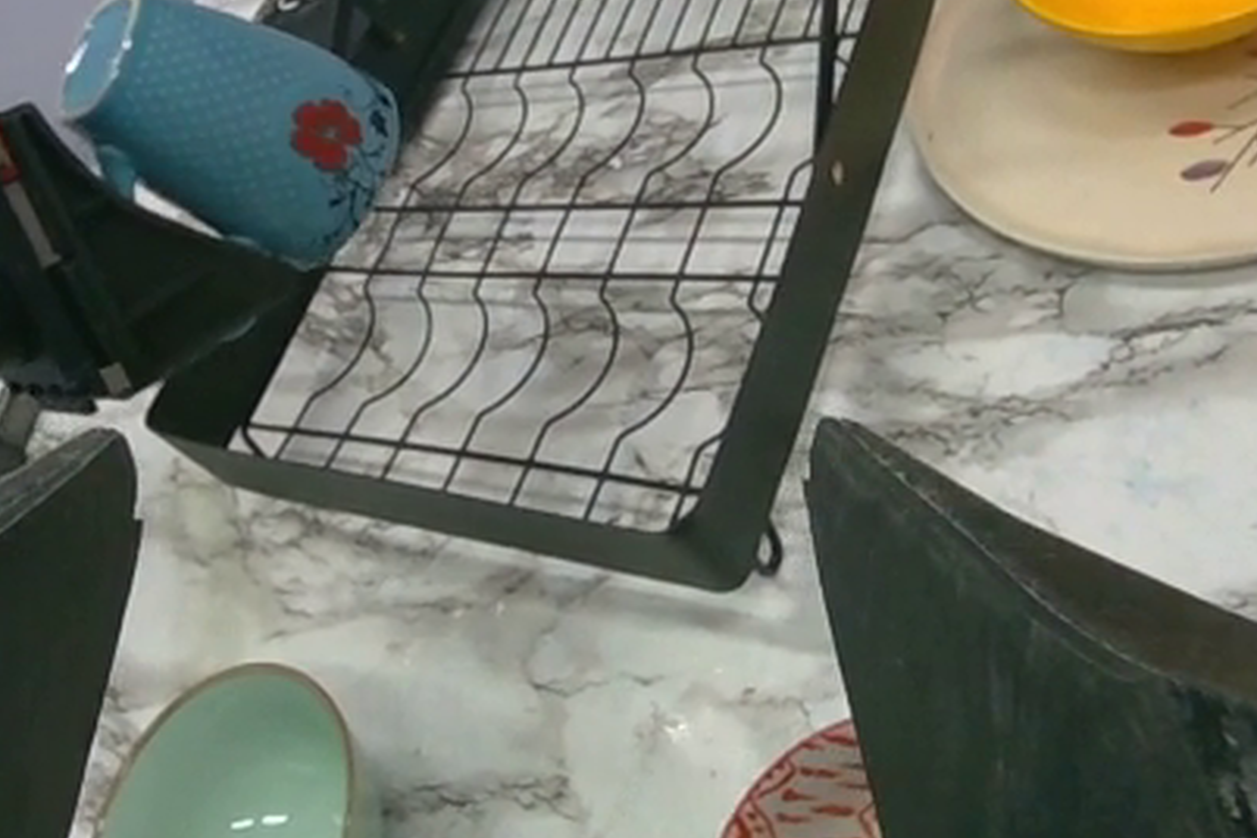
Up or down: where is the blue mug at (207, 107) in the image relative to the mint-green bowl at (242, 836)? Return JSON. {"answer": "up"}
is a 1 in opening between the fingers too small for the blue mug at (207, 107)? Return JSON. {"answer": true}
